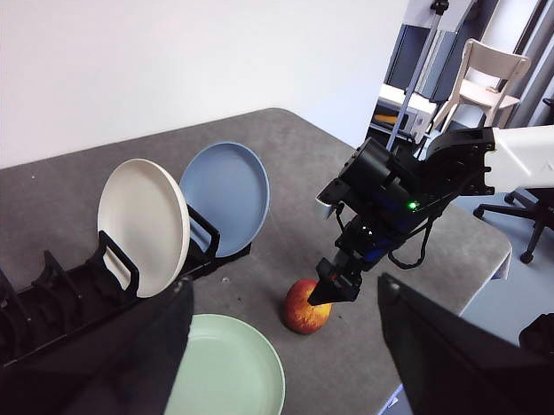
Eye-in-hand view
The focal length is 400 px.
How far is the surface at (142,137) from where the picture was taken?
0.994 m.

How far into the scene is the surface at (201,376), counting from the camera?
0.533 m.

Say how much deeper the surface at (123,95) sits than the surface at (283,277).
0.205 m.

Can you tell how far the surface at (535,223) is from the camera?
2.144 m.

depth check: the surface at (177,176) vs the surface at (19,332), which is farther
The surface at (177,176).

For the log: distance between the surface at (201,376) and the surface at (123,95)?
0.649 m.

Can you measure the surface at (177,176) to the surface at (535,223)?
2.044 m.

